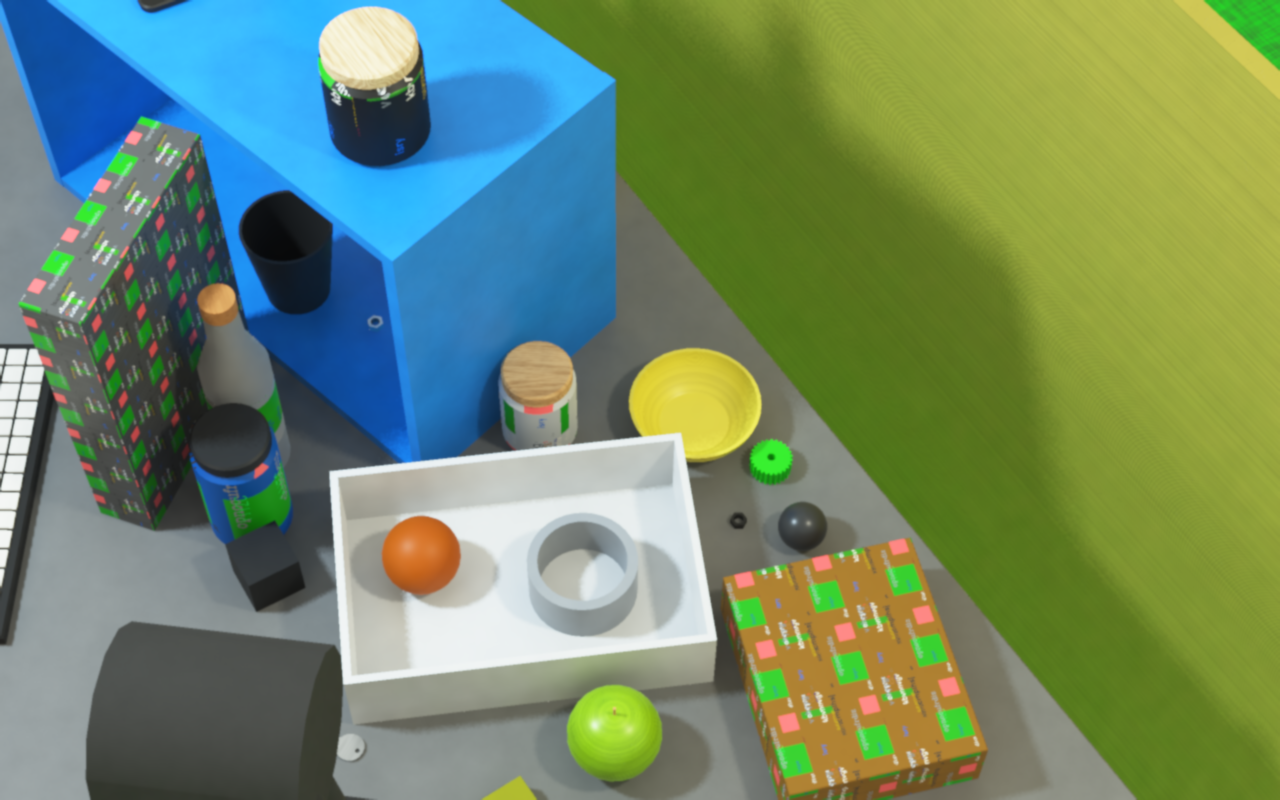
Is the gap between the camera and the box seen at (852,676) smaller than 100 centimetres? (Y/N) N
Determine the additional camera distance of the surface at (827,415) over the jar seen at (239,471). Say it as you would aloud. ninety-five centimetres
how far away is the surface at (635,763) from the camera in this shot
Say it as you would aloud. one hundred sixty-nine centimetres
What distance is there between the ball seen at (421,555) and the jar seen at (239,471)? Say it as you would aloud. sixteen centimetres
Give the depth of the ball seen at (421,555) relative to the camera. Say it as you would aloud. one hundred seventy-eight centimetres
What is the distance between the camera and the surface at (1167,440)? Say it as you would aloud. two hundred one centimetres
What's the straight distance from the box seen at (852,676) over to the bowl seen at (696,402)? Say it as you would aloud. thirty-three centimetres
